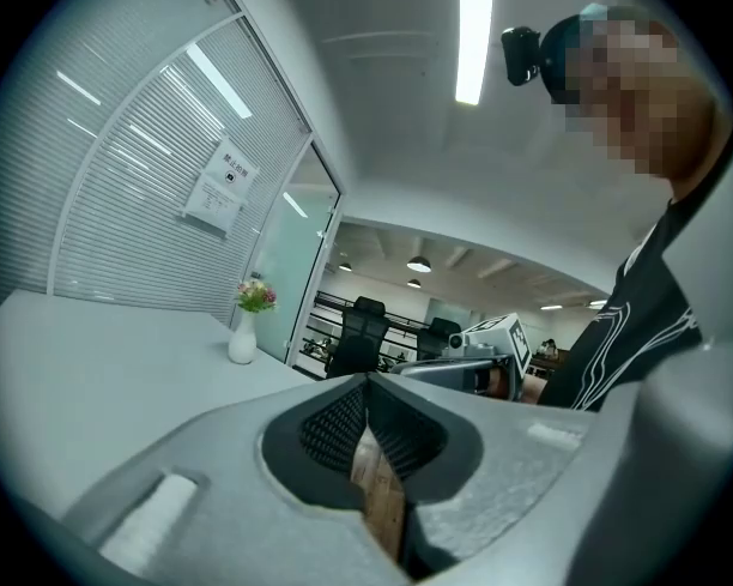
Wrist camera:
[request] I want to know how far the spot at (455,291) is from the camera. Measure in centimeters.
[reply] 434.6 cm
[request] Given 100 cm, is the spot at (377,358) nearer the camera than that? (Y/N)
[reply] N
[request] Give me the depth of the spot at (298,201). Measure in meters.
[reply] 1.549 m
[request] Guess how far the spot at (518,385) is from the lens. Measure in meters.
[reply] 0.161 m
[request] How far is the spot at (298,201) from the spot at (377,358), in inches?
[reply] 69.8 in
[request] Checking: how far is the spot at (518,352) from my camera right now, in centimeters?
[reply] 17.1 cm
